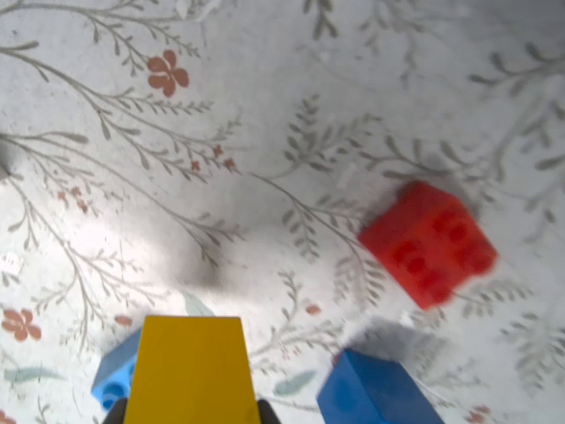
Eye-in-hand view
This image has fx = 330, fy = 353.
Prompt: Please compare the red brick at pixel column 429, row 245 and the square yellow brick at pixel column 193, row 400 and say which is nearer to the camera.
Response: the square yellow brick

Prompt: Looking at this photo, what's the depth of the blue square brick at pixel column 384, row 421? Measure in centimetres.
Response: 13.8 cm or so.

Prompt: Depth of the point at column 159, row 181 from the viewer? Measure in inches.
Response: The point at column 159, row 181 sits about 4.8 in away.

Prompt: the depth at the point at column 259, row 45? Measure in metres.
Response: Estimated at 0.118 m.

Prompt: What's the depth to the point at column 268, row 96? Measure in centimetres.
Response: 12.4 cm from the camera.

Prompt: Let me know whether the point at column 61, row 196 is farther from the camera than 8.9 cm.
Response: yes

